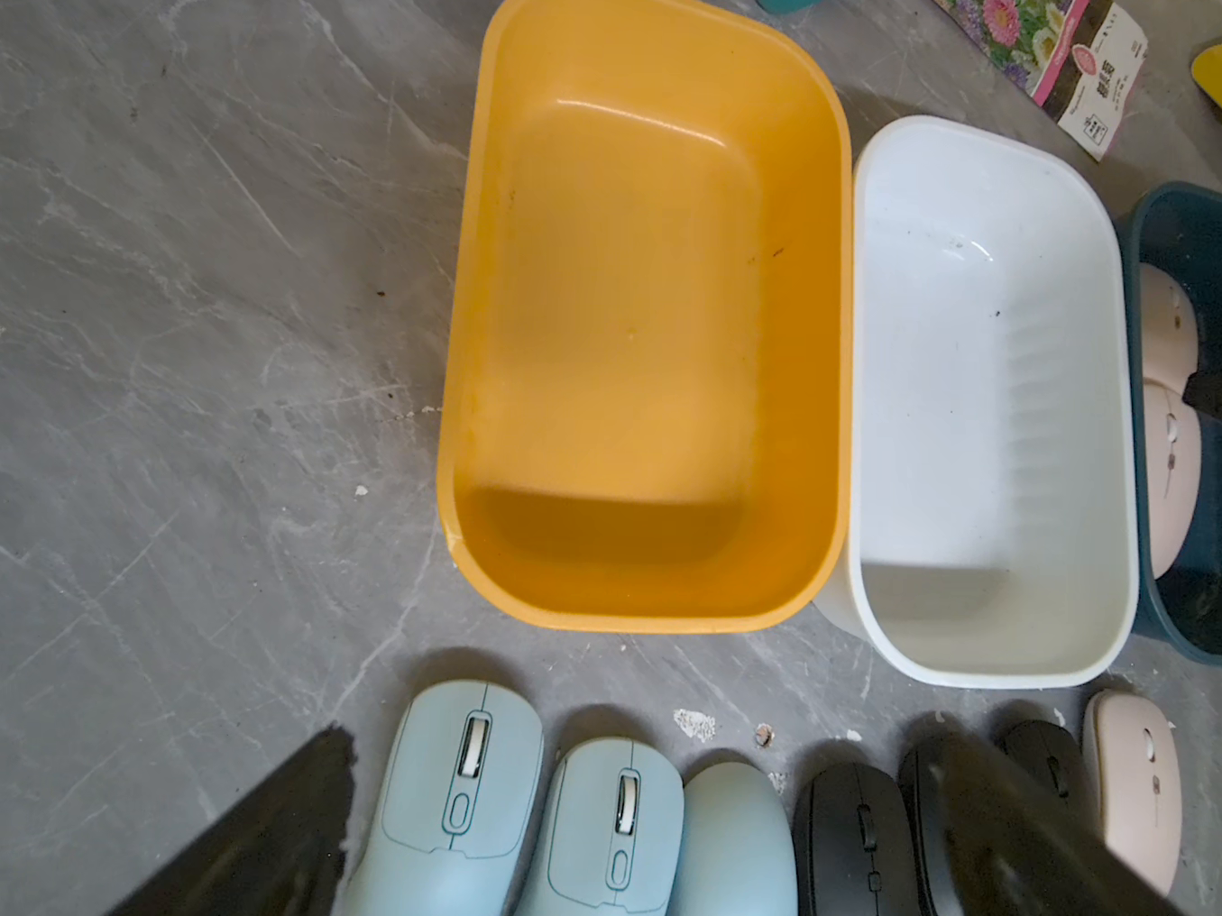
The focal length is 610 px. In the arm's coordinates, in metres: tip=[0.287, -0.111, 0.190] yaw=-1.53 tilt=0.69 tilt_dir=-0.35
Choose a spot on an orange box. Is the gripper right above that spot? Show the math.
Orange box: at (642, 477)
Going straight down, the gripper lands at: (513, 615)
Gap right in the image ≈ 0.058 m
Gap up in the image ≈ 0.059 m
Image right, in the arm's axes = (cos(yaw), sin(yaw)) = (cos(-1.53), sin(-1.53)) = (0.041, -0.999)
Image up, in the arm's axes = (-sin(yaw), cos(yaw)) = (0.999, 0.041)
Move = gap right × image right + gap up × image up = 0.058 × (0.041, -0.999) + 0.059 × (0.999, 0.041) = (0.061, -0.056) m
Target = tip + move = (0.287, -0.111) + (0.061, -0.056) = (0.348, -0.167) m
Distance to move = √(0.061² + (-0.056)²) = 0.083 m
Lined up (within 0.02 m)? 0.083 ≥ 0.02, so no
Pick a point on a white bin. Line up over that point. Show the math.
White bin: at (985, 579)
Going straight down, the gripper lands at: (513, 615)
Gap right in the image ≈ 0.260 m
Gap up in the image ≈ 0.009 m
Image right, in the arm's axes = (cos(yaw), sin(yaw)) = (cos(-1.53), sin(-1.53)) = (0.041, -0.999)
Image up, in the arm's axes = (-sin(yaw), cos(yaw)) = (0.999, 0.041)
Move = gap right × image right + gap up × image up = 0.260 × (0.041, -0.999) + 0.009 × (0.999, 0.041) = (0.020, -0.259) m
Target = tip + move = (0.287, -0.111) + (0.020, -0.259) = (0.307, -0.370) m
Distance to move = √(0.020² + (-0.259)²) = 0.260 m
Already lined up (within 0.02 m)? 0.260 ≥ 0.02, so no
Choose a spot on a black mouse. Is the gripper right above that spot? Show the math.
Black mouse: at (852, 830)
Going straight down, the gripper lands at: (513, 615)
Gap right in the image ≈ 0.152 m
Gap up in the image ≈ -0.091 m
Image right, in the arm's axes = (cos(yaw), sin(yaw)) = (cos(-1.53), sin(-1.53)) = (0.041, -0.999)
Image up, in the arm's axes = (-sin(yaw), cos(yaw)) = (0.999, 0.041)
Move = gap right × image right + gap up × image up = 0.152 × (0.041, -0.999) + (-0.091) × (0.999, 0.041) = (-0.085, -0.156) m
Target = tip + move = (0.287, -0.111) + (-0.085, -0.156) = (0.202, -0.267) m
Distance to move = √((-0.085)² + (-0.156)²) = 0.178 m
Lined up (within 0.02 m)? 0.178 ≥ 0.02, so no
